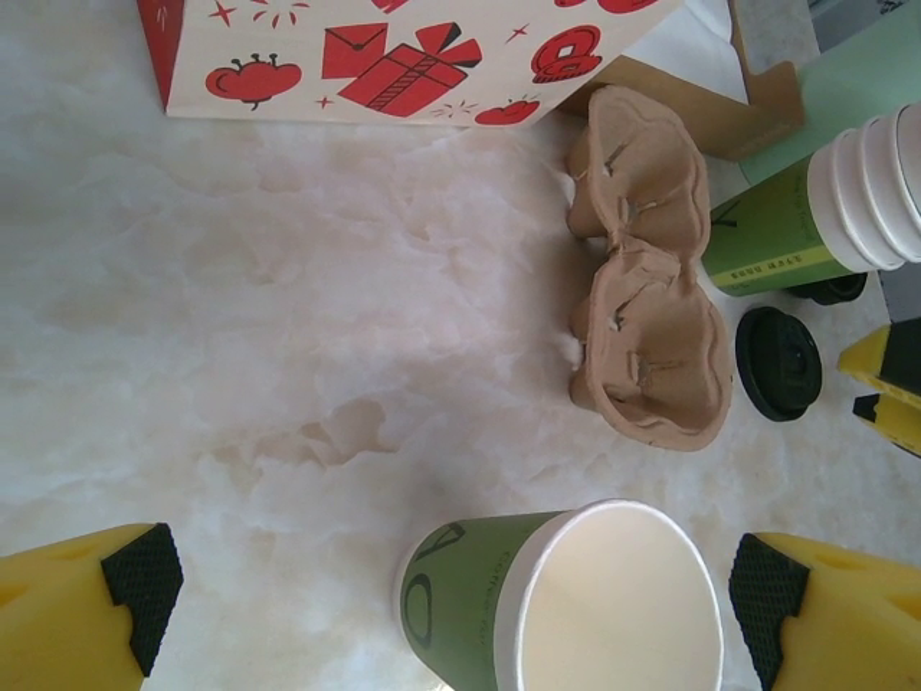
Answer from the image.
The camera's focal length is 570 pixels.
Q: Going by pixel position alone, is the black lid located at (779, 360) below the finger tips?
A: no
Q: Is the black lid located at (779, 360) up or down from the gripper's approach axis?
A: down
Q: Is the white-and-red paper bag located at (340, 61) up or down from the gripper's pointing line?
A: up
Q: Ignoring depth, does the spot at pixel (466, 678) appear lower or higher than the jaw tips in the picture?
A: lower
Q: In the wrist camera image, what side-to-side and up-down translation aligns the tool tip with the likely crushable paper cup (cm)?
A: right: 5.4 cm / down: 11.1 cm
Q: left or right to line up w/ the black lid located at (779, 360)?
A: right
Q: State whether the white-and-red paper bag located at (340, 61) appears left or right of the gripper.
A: left
